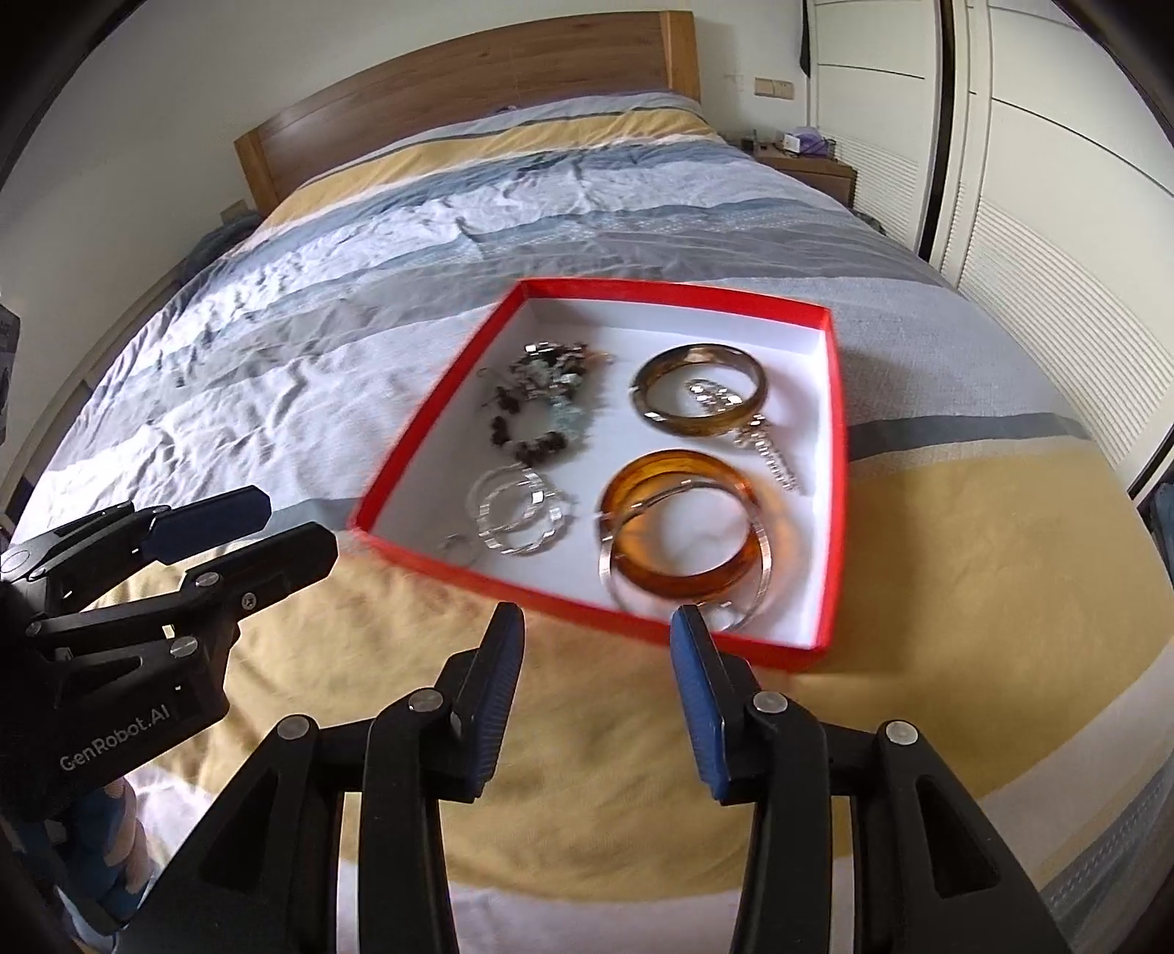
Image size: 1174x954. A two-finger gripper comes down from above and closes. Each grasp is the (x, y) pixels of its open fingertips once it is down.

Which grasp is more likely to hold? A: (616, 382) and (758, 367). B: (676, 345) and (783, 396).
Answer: A

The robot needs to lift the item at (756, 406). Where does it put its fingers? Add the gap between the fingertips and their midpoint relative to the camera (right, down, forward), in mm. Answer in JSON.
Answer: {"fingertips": [[619, 387], [776, 399]], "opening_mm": 90, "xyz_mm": [56, -60, 244]}

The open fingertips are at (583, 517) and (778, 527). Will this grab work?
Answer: Yes

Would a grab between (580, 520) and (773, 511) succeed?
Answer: Yes

